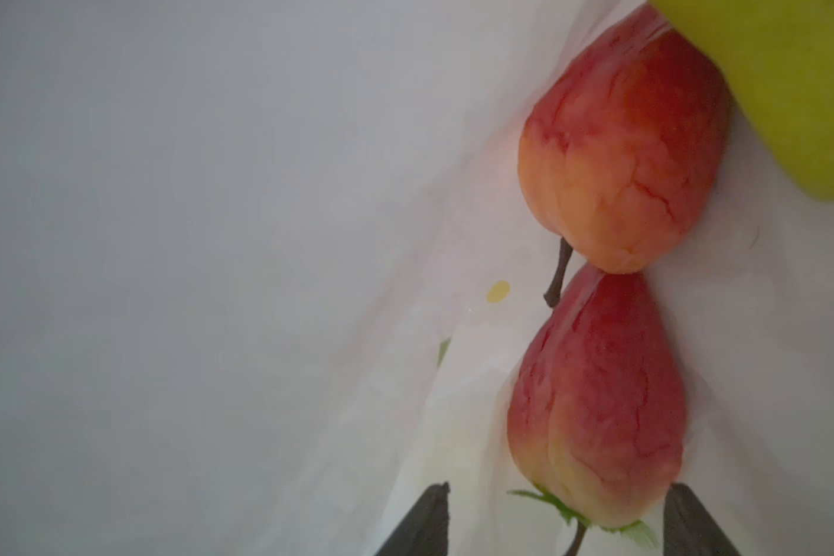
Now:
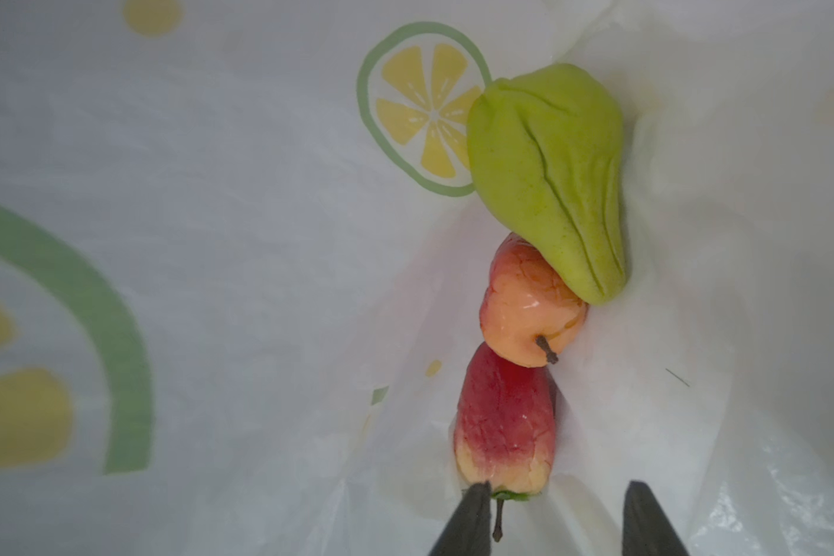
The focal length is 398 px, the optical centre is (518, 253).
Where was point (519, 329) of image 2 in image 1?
moved
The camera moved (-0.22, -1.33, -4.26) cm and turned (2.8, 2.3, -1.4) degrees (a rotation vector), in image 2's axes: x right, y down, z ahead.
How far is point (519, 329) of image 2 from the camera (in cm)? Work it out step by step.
Match in image 1: it moved, so can't triangulate
Depth: about 15.9 cm
